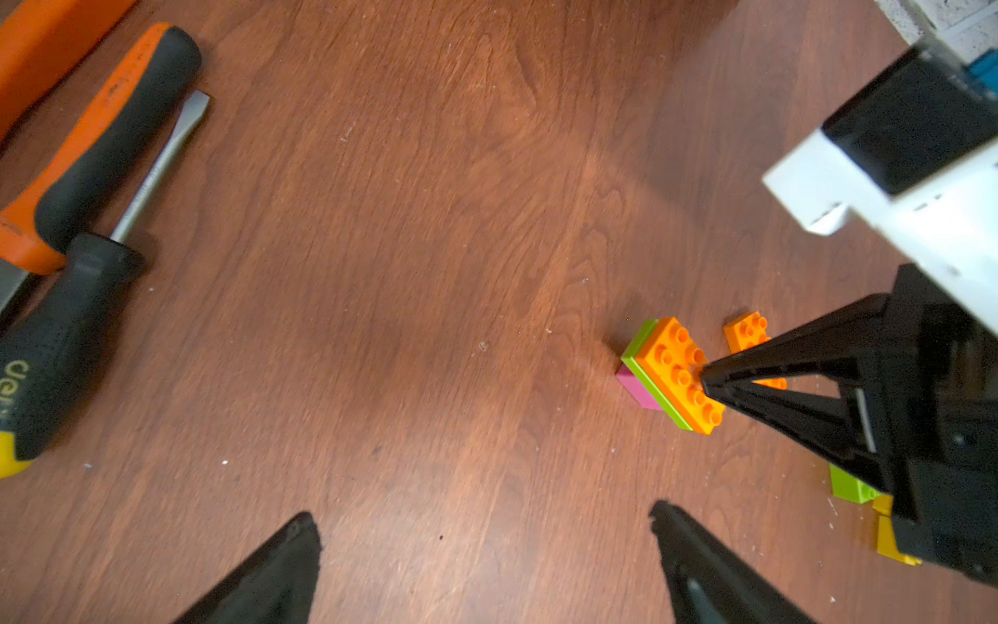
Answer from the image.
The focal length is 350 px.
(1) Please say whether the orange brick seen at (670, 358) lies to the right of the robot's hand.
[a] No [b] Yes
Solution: [b]
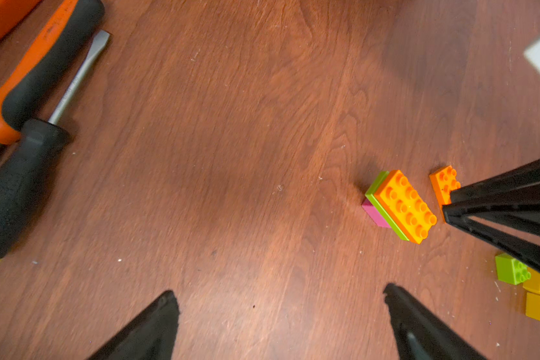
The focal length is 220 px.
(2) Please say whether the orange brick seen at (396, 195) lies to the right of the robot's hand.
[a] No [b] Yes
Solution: [b]
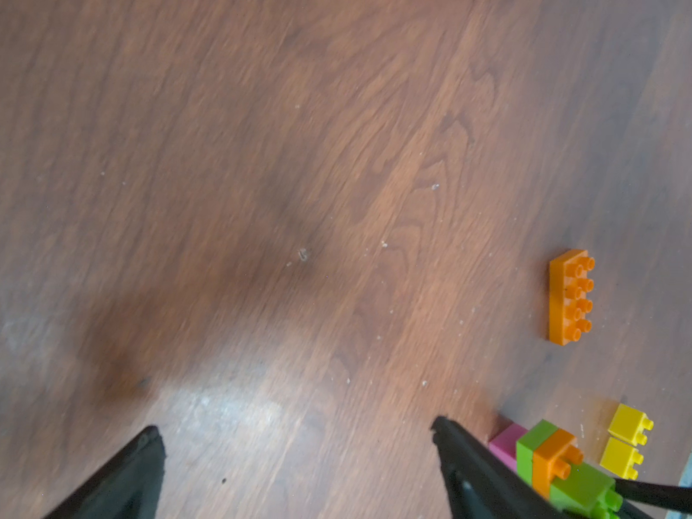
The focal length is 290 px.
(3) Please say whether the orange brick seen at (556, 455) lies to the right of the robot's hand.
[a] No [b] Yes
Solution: [b]
